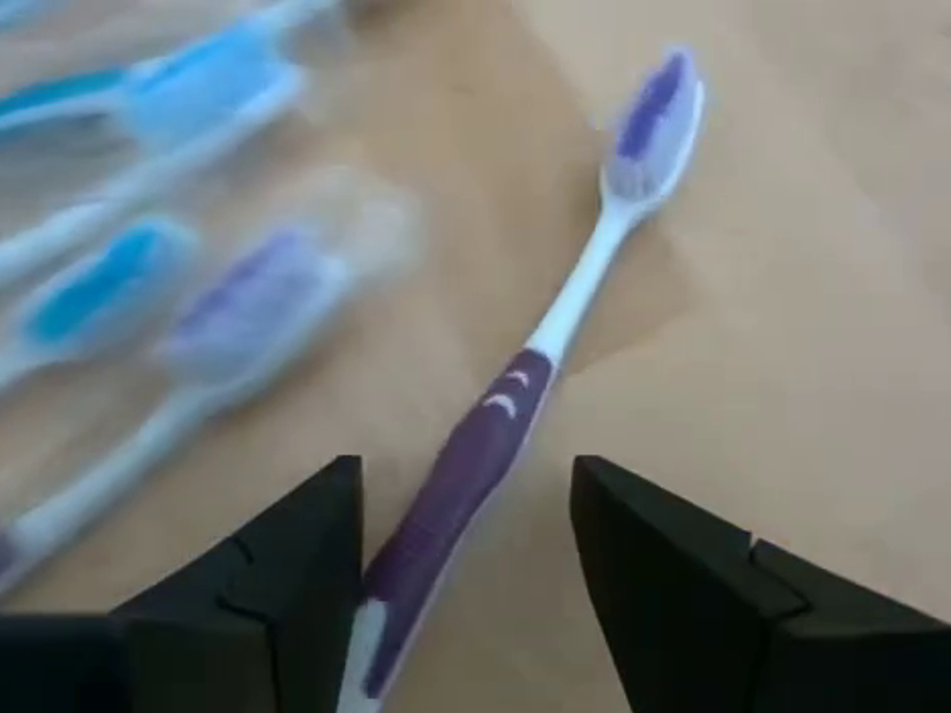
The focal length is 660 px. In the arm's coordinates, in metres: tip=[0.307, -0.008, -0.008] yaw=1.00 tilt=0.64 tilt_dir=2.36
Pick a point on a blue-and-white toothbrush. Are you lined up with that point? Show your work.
Blue-and-white toothbrush: pixel (153, 94)
Going straight down, the gripper lands at: (467, 480)
Error right in the picture ≈ -0.056 m
Error up in the picture ≈ 0.065 m
Picture right, in the arm's axes = (cos(yaw), sin(yaw)) = (cos(1.00), sin(1.00)) = (0.540, 0.841)
Picture up, in the arm's axes = (-sin(yaw), cos(yaw)) = (-0.841, 0.540)
Move = error right × picture right + error up × picture up = -0.056 × (0.540, 0.841) + 0.065 × (-0.841, 0.540) = (-0.085, -0.012) m
New position = tip + move = (0.307, -0.008) + (-0.085, -0.012) = (0.222, -0.020) m
Length of the move = √((-0.085)² + (-0.012)²) = 0.086 m
Lined up (within 0.02 m)? 0.086 ≥ 0.02, so no
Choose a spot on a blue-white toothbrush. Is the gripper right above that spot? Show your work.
Blue-white toothbrush: pixel (263, 82)
Going straight down, the gripper lands at: (467, 480)
Error right in the picture ≈ -0.037 m
Error up in the picture ≈ 0.071 m
Picture right, in the arm's axes = (cos(yaw), sin(yaw)) = (cos(1.00), sin(1.00)) = (0.540, 0.841)
Picture up, in the arm's axes = (-sin(yaw), cos(yaw)) = (-0.841, 0.540)
Move = error right × picture right + error up × picture up = -0.037 × (0.540, 0.841) + 0.071 × (-0.841, 0.540) = (-0.080, 0.007) m
New position = tip + move = (0.307, -0.008) + (-0.080, 0.007) = (0.227, -0.001) m
Length of the move = √((-0.080)² + 0.007²) = 0.080 m
Lined up (within 0.02 m)? 0.080 ≥ 0.02, so no
